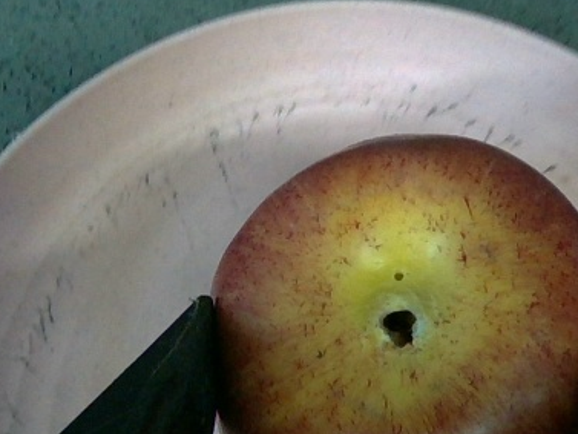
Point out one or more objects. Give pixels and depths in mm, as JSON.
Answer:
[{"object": "plate", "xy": [97, 229], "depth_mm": 178}, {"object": "apple", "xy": [411, 338], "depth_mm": 88}]

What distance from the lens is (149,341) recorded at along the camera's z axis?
0.17m

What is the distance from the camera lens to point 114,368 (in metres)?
0.17

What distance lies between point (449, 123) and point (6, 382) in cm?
14.1

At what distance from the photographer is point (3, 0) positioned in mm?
223

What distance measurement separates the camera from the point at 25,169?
0.550ft

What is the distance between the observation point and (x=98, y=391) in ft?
0.53

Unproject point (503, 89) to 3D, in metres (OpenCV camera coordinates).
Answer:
(0.066, -0.039, 0.181)

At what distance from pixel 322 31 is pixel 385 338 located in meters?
0.12

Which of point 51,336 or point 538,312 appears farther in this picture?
point 51,336

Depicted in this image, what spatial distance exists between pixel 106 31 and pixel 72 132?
59 mm

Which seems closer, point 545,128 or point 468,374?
point 468,374

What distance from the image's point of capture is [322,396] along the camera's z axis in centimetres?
8.6

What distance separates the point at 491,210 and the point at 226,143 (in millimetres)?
111

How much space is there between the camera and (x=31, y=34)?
0.22 metres

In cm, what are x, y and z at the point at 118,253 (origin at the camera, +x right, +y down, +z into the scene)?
(-4.7, 1.0, 17.7)

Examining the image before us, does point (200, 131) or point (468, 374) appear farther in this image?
point (200, 131)

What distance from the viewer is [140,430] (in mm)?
74
